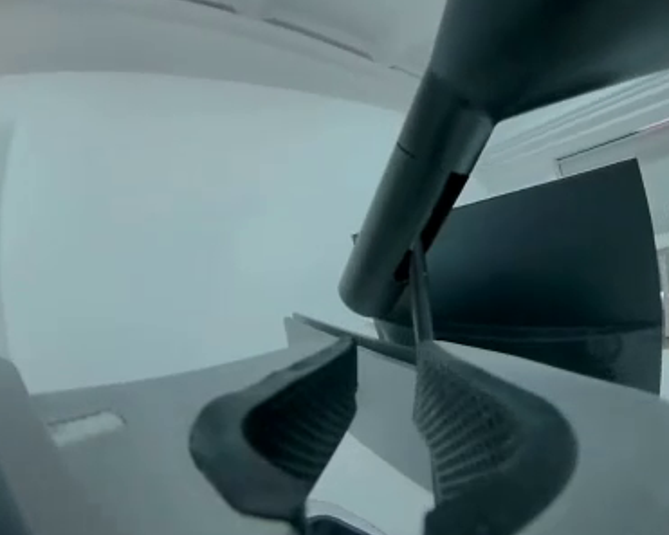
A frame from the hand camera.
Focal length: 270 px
deeper of point 262,283 and point 442,272	point 262,283
range to point 368,188	2.13 m
deeper of point 375,170 and point 174,193	point 375,170
point 284,262 depth from viewpoint	1.74 m
point 305,269 distance to camera	1.80 m
